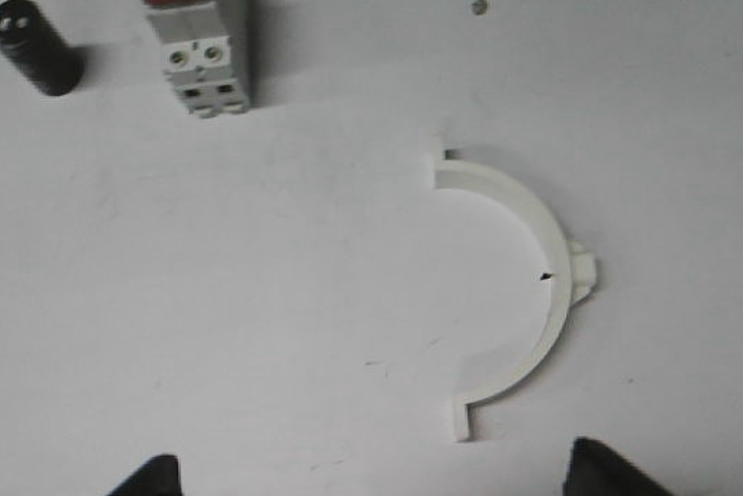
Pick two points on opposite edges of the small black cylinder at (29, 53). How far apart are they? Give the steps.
Actual size ≈ 2.7 cm
Edge pixels: (16, 66), (53, 30)
Apparent size = √((53 − 16)² + (66 − 30)²) = 52 px
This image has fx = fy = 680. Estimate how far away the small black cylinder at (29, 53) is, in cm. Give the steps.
Distance = focal length × actual size ÷ apparent size = 680 × 2.7 ÷ 52 = 35.3 cm
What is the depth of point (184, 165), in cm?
37.9
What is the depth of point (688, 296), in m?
0.336
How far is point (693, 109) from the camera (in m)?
0.360
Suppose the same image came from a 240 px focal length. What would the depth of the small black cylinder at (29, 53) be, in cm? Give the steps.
Distance = focal length × actual size ÷ apparent size = 240 × 2.7 ÷ 52 = 12.5 cm
